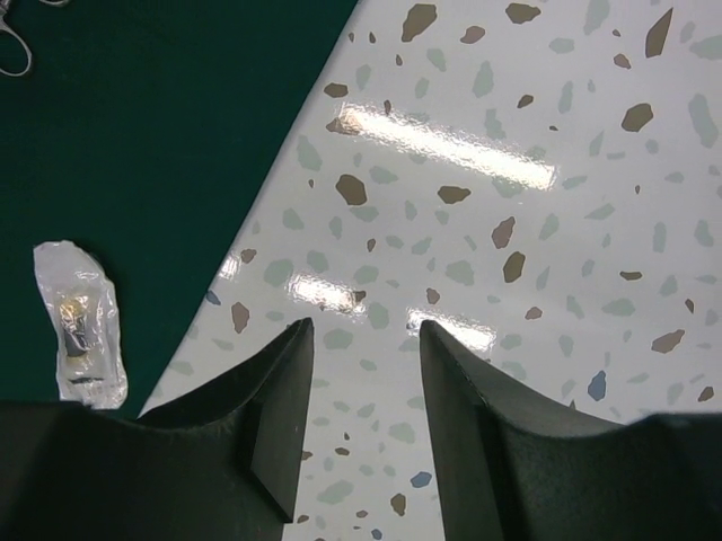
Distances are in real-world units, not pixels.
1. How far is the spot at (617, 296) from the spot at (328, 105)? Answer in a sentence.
The Euclidean distance from the spot at (617, 296) to the spot at (328, 105) measures 21.7 centimetres.
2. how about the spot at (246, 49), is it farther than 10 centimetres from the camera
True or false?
True
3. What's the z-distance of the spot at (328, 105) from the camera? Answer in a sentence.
The distance from the camera to the spot at (328, 105) is 26.0 centimetres.
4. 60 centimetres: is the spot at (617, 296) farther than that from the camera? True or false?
False
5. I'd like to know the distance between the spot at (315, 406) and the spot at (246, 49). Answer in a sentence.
The straight-line distance between the spot at (315, 406) and the spot at (246, 49) is 22.8 centimetres.
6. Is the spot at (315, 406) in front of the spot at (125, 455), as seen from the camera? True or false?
False
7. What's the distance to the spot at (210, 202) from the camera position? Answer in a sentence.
Measured from the camera, the spot at (210, 202) is 27.1 centimetres away.
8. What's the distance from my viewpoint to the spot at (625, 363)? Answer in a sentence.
The distance from the camera to the spot at (625, 363) is 29.3 centimetres.
